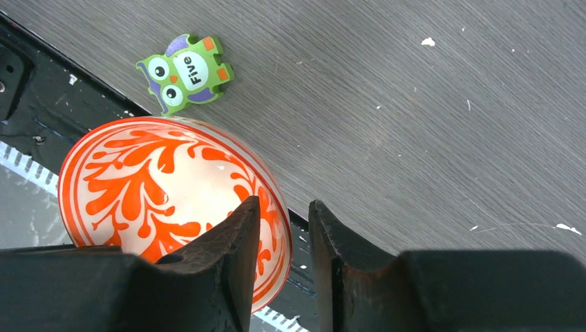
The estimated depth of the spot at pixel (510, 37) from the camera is 9.1 inches.
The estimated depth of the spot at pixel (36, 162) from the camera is 11.5 inches.
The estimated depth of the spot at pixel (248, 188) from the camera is 6.7 inches.
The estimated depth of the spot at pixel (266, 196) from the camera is 6.0 inches.
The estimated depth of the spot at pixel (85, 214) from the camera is 6.0 inches.
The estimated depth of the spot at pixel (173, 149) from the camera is 6.5 inches.
